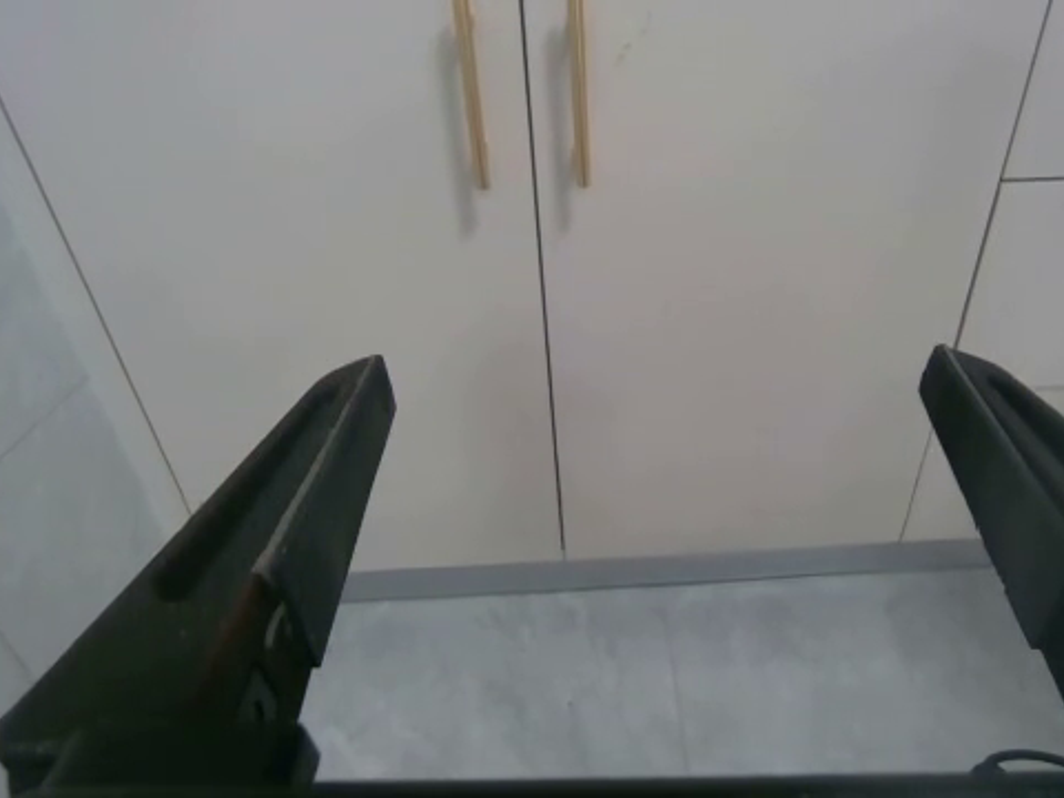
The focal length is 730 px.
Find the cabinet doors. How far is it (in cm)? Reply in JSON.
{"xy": [522, 267], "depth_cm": 64.5}
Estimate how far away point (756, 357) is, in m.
0.729
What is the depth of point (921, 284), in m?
0.695
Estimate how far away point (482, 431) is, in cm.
75.1
